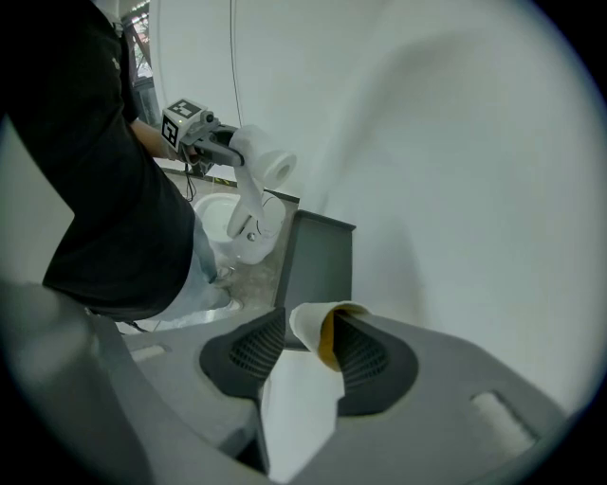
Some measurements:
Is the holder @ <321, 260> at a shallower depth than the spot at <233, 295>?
yes
